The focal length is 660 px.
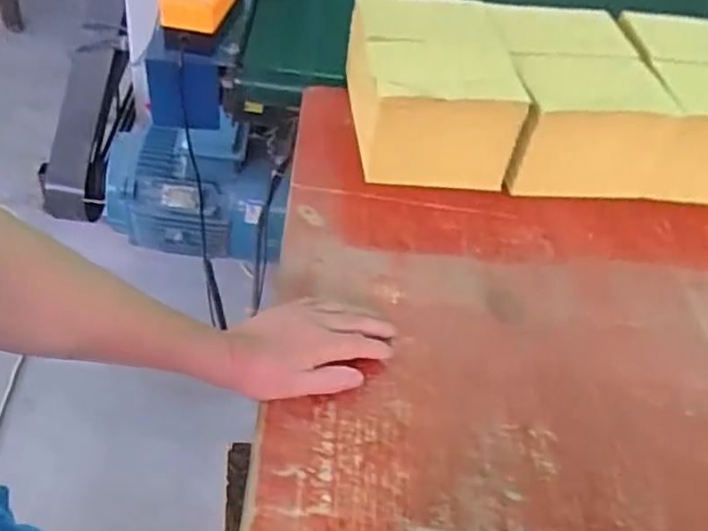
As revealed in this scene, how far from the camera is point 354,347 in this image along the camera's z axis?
574mm

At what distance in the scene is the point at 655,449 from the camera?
0.579m

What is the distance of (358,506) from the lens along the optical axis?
490 mm

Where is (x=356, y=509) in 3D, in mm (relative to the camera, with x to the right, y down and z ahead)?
(1, 186, 488)

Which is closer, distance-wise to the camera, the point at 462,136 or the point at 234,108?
the point at 462,136

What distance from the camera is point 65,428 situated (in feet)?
4.432

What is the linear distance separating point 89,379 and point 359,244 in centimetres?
98.4

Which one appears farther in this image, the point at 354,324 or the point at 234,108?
the point at 234,108

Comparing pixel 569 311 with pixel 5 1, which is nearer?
pixel 569 311

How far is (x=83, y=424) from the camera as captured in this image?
1369 mm

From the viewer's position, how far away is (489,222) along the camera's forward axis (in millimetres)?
771

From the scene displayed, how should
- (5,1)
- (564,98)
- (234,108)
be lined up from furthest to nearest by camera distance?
(5,1)
(234,108)
(564,98)

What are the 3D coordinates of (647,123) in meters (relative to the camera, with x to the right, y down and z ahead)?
(0.310, -0.148, 0.789)

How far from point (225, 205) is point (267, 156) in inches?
6.43

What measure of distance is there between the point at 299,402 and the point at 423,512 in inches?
5.26

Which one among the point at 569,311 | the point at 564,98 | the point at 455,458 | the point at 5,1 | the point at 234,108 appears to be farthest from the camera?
the point at 5,1

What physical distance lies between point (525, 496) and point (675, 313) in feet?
0.974

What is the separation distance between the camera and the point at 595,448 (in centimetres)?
57.0

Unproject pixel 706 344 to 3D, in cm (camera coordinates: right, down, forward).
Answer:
(34.0, 8.2, 70.0)

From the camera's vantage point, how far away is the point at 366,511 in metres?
0.489

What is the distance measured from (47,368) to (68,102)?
26.25 inches

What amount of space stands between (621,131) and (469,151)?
159 millimetres

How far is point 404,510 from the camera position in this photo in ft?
1.629
